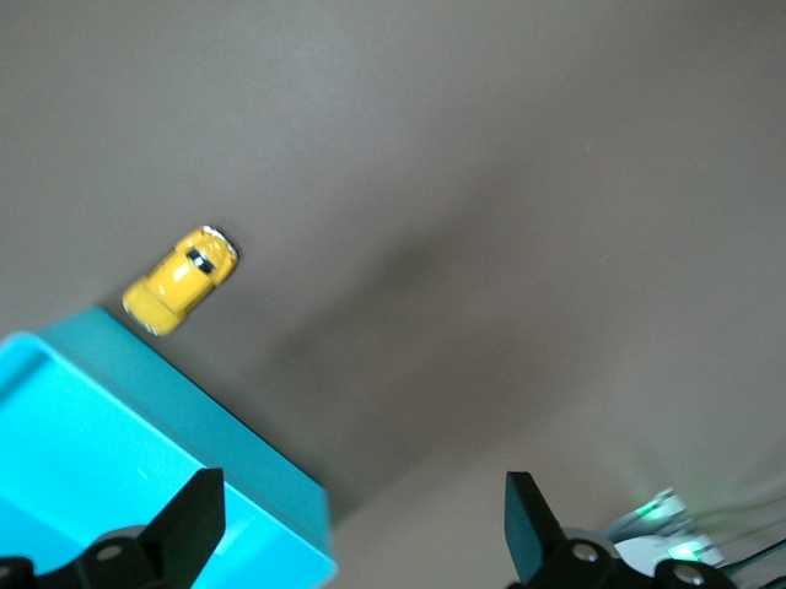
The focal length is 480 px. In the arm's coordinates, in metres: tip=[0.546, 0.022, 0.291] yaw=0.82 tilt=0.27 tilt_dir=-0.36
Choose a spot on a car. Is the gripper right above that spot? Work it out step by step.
Car: at (179, 280)
Where the gripper would land: (351, 262)
Gap right in the picture ≈ -0.144 m
Gap up in the picture ≈ -0.001 m
Picture right, in the arm's axes = (cos(yaw), sin(yaw)) = (cos(0.82), sin(0.82)) = (0.682, 0.731)
Picture up, in the arm's axes = (-sin(yaw), cos(yaw)) = (-0.731, 0.682)
Move = gap right * picture right + gap up * picture up = -0.144 * (0.682, 0.731) + (-0.001) * (-0.731, 0.682) = (-0.097, -0.106) m
Target = tip + move = (0.546, 0.022) + (-0.097, -0.106) = (0.449, -0.084) m
Length of the move = sqrt((-0.097)^2 + (-0.106)^2) = 0.144 m
Lined up (within 0.02 m)? 0.144 >= 0.02, so no
